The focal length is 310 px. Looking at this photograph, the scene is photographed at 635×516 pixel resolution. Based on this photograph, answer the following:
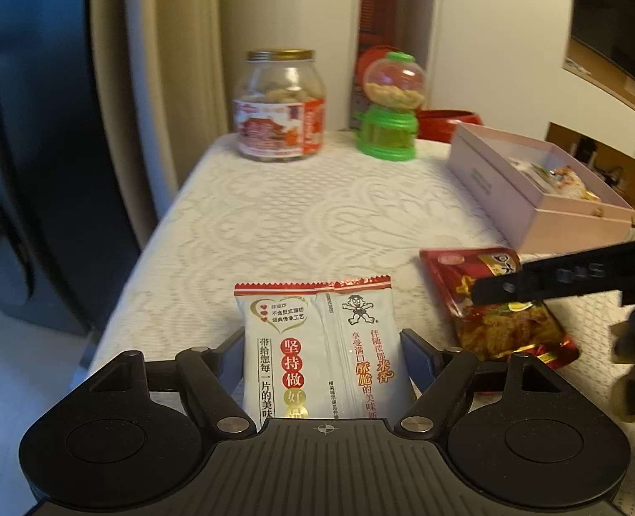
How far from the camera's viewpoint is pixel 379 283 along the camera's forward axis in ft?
0.459

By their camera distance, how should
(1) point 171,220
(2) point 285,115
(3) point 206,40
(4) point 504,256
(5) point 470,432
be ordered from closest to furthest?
(5) point 470,432, (4) point 504,256, (1) point 171,220, (2) point 285,115, (3) point 206,40

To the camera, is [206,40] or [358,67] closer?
[206,40]

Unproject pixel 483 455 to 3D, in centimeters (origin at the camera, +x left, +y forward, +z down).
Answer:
(-3.3, 4.6, 3.9)

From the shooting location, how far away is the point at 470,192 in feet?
1.092

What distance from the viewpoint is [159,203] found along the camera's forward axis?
1.643 feet

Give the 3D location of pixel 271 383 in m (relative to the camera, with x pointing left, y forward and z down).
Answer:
(0.018, 0.112, 0.048)

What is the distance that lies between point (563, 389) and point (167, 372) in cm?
11.5

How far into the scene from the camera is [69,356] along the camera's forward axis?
2.327ft

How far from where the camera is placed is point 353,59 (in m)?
0.599

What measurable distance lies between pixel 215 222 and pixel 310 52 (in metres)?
0.239

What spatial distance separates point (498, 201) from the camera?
27.9cm

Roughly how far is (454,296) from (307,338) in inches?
4.71

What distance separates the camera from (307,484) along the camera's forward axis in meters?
0.045

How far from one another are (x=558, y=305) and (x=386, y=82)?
1.042ft

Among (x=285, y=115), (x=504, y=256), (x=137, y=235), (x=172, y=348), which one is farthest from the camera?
(x=137, y=235)

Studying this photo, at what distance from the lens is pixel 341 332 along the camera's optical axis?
0.412ft

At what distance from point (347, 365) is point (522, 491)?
88 mm

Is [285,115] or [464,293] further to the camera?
[285,115]

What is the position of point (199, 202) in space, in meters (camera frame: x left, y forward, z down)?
(0.118, 0.293, -0.055)

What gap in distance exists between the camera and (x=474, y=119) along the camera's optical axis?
20.58 inches

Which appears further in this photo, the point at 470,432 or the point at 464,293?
the point at 464,293

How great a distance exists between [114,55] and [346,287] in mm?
525
